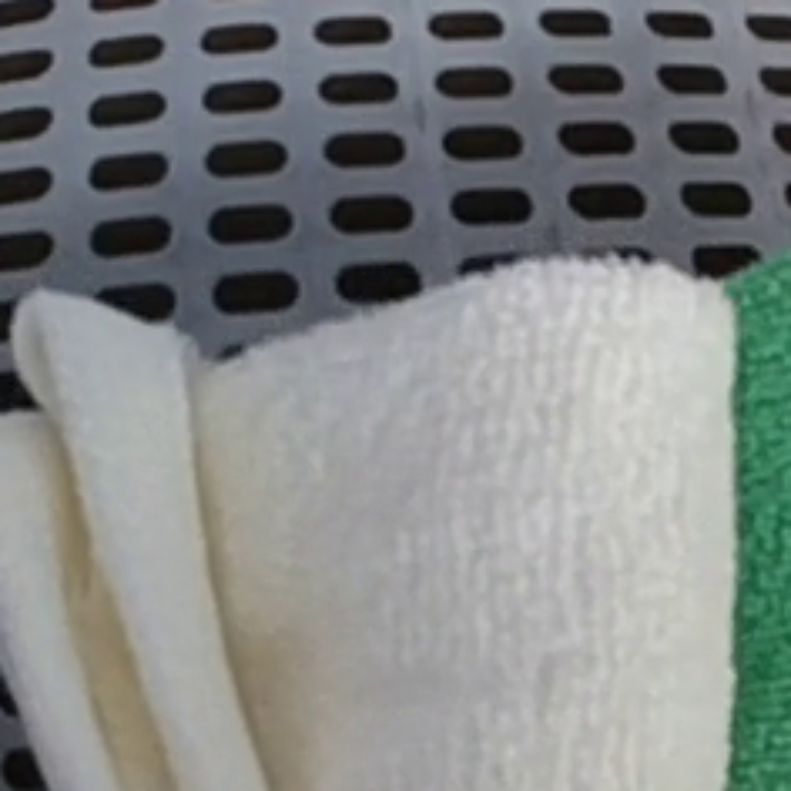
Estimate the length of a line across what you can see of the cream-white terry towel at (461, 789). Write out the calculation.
Real size ≈ 5.2 cm
Edge pixels: (51, 789), (722, 789)
Size in the image = 722 - 51 = 671 px
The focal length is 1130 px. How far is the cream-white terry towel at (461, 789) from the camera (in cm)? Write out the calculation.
Distance = focal length · real size / size in the image = 1130 · 5.2 / 671 = 8.8 cm
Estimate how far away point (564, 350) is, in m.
0.081
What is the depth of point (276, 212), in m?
0.148
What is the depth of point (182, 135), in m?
0.147
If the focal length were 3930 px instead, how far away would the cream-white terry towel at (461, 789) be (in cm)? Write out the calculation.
Distance = focal length · real size / size in the image = 3930 · 5.2 / 671 = 30.5 cm
